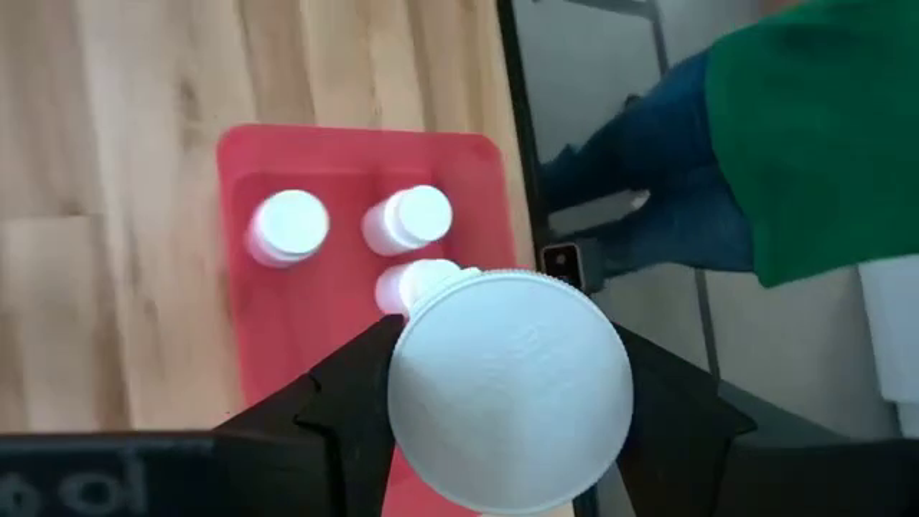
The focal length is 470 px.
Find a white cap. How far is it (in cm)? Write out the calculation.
Location: (511, 372)
Opposite edges: (388, 392), (632, 392)
Size in the image = 632 − 388 = 244 px
True size ≈ 4.5 cm
Depth = focal length × true size / size in the image = 470 × 4.5 / 244 = 8.7 cm
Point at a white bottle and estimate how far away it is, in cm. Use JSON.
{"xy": [407, 221], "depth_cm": 29.1}
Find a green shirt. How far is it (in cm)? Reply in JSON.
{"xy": [812, 81], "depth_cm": 62.9}
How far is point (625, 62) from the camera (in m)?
1.97
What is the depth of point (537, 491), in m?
0.09
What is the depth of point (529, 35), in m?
1.71
